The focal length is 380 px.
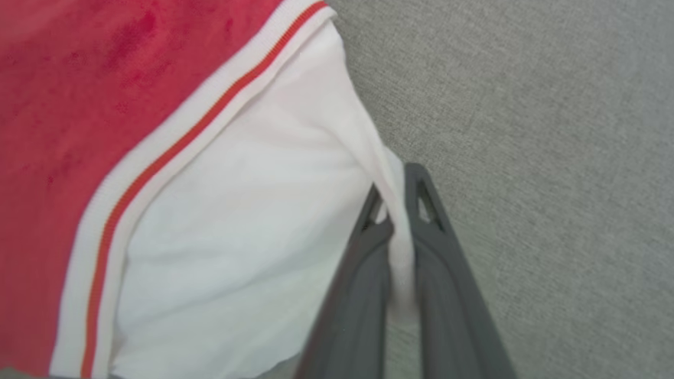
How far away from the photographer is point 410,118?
16.6 cm

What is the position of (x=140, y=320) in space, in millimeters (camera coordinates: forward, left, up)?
(156, 72, -49)

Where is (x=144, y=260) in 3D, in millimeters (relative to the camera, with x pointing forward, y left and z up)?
(156, 71, -26)

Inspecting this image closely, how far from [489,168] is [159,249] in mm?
139

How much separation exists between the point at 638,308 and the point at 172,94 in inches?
8.92

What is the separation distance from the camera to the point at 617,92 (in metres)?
0.171

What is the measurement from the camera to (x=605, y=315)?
15.6 cm

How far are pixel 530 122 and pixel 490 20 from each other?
0.058m

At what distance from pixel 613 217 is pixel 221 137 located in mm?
181

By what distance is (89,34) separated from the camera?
16.3cm

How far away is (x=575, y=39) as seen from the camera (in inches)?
6.91

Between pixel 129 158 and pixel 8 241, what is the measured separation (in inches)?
1.95

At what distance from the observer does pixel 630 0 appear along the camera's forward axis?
0.600 ft

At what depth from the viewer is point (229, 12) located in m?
0.164

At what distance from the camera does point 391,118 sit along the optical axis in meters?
0.166

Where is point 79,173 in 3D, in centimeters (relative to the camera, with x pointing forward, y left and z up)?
(16.0, 9.9, 0.7)

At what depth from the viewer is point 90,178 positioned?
0.525 ft

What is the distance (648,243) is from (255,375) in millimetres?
184
